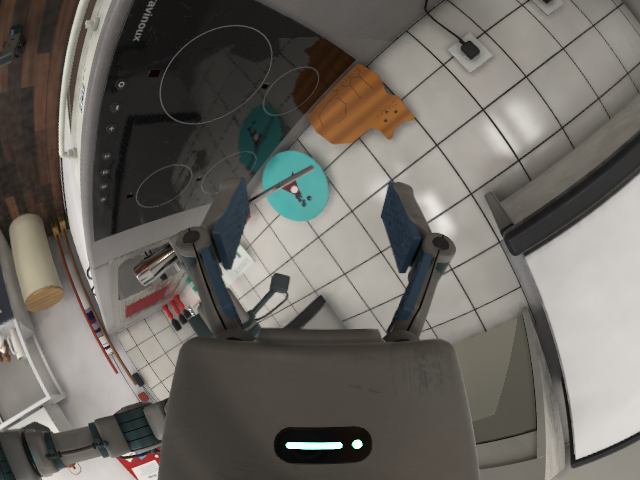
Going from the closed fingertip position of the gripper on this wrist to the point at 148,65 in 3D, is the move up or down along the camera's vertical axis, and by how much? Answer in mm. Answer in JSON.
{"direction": "up", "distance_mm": 216}

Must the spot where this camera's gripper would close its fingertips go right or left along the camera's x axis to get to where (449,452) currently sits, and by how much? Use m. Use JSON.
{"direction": "right", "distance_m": 0.029}

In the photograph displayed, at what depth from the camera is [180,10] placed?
19.3cm

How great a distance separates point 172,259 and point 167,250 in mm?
14

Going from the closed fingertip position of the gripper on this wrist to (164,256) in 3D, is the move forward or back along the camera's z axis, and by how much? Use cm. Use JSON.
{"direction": "forward", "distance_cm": 17.0}

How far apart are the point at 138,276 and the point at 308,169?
31.4 centimetres

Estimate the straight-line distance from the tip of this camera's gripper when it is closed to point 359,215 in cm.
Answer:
63.1

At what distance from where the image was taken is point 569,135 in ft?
1.233

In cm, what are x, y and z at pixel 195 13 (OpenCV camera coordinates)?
(-15.8, -28.8, 21.1)

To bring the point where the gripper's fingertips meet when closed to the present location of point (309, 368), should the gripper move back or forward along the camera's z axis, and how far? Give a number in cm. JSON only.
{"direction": "back", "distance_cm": 8.4}

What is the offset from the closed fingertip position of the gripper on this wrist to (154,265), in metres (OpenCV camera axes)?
(-0.220, 0.053, 0.161)

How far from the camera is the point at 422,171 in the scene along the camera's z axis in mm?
617

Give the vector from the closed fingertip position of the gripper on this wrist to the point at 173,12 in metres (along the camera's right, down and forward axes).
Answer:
(-0.176, -0.257, 0.054)

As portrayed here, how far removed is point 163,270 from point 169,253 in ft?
0.084

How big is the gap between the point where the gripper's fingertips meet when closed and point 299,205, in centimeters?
70.5

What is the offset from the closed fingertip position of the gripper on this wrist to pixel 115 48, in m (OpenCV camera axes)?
(-0.243, -0.210, 0.042)

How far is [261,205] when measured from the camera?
0.944 meters

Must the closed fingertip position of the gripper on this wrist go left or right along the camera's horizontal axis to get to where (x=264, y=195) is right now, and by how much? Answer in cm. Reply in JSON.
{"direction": "left", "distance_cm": 8.4}

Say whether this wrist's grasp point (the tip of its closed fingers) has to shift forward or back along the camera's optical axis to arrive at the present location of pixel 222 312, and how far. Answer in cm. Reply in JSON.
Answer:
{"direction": "back", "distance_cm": 5.8}

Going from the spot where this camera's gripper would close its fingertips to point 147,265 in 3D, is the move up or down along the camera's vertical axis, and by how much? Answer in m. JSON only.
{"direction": "down", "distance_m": 0.053}
